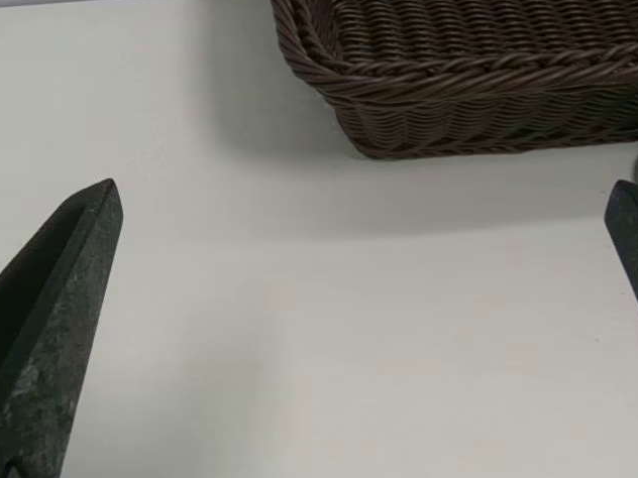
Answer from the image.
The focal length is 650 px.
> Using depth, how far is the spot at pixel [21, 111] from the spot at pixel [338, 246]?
0.220 m.
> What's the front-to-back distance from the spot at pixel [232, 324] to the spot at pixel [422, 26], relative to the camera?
0.086 m.
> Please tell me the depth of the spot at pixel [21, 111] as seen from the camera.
0.398 m.
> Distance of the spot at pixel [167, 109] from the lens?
0.395 m.
